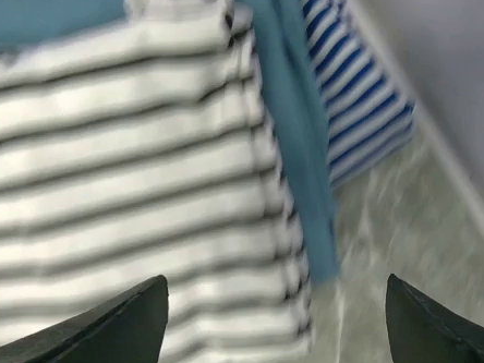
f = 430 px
> How should I move, left or right, to get my gripper in line with the cloth located at <105, 158>?
The cloth located at <105, 158>? left.
> How far in the gripper's pointing direction does the cloth located at <105, 158> lie beyond the fingertips?
Still 6.2 cm.
